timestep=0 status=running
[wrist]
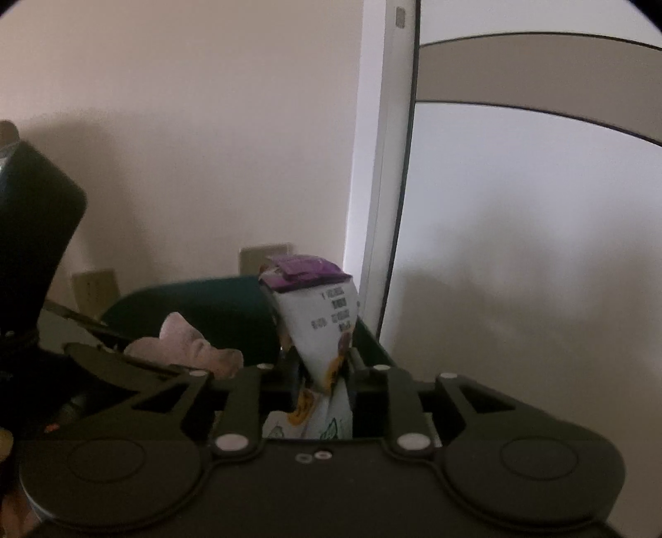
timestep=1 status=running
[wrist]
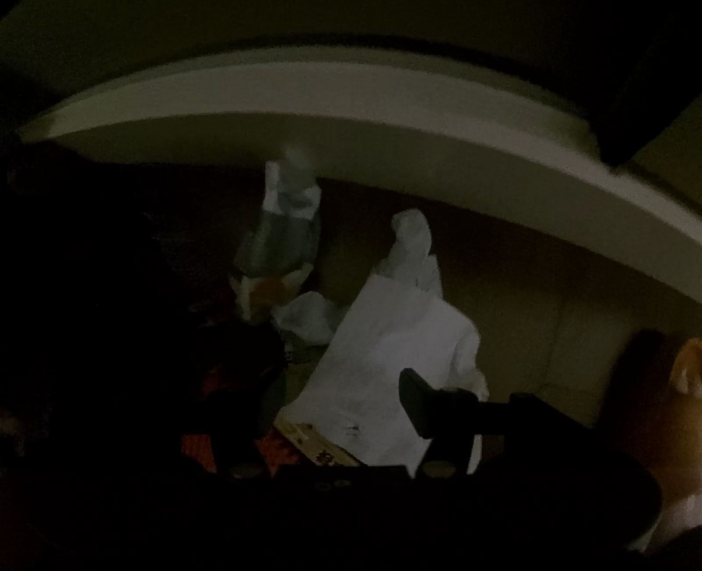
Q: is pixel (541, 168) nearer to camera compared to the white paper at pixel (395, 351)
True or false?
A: true
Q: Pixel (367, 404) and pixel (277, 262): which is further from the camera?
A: pixel (277, 262)
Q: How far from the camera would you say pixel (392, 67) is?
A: 142 mm
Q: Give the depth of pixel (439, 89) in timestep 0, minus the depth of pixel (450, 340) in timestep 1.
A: 144 mm
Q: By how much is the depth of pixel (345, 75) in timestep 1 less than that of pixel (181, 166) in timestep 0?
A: 228 mm
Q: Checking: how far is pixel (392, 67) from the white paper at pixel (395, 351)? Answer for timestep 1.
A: 163 mm
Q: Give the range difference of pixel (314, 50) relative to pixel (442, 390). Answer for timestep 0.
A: 278 mm
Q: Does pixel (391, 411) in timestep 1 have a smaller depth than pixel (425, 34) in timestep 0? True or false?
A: true
